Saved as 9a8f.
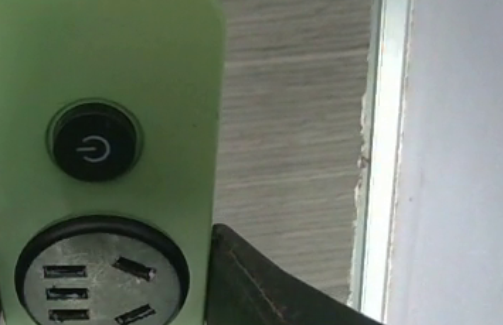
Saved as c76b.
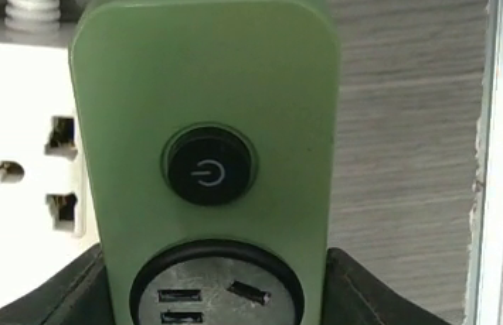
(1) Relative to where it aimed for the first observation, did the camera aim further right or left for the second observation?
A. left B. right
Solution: A. left
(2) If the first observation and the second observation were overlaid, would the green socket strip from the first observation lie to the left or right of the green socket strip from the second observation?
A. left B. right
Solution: A. left
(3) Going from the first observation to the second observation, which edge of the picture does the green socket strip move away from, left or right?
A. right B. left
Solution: B. left
